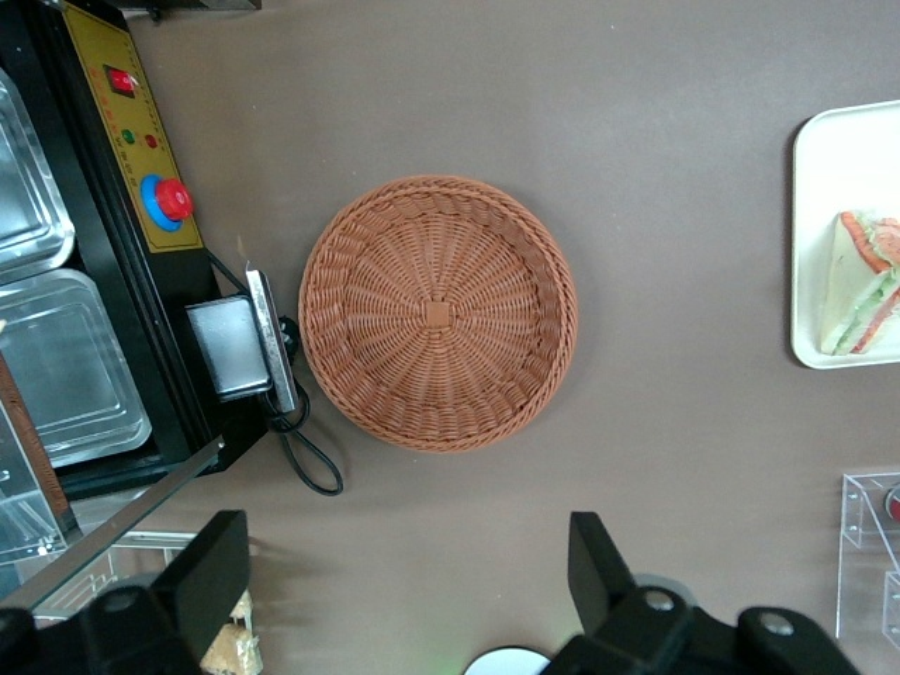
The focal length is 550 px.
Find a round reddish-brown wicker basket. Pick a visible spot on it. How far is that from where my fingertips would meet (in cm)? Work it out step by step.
Where the fingertips would meet: at (413, 519), depth ~ 16.3 cm
Round reddish-brown wicker basket: at (436, 311), depth ~ 59.9 cm
Ahead = object depth - fingertip depth = 59.9 - 16.3 = 43.6 cm
Right of the fingertips ~ -0.7 cm
Down from the fingertips ~ -8.9 cm
Total distance = sqrt(ahead**2 + right**2 + down**2) = sqrt(43.6**2 + (-0.7)**2 + (-8.9)**2) = 44.5 cm
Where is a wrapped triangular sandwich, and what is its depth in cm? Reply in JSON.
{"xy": [864, 283], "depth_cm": 49.8}
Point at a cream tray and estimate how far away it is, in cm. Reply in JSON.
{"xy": [823, 183], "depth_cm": 55.0}
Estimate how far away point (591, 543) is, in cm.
12.7
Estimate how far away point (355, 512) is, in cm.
68.8
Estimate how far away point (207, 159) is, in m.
0.601
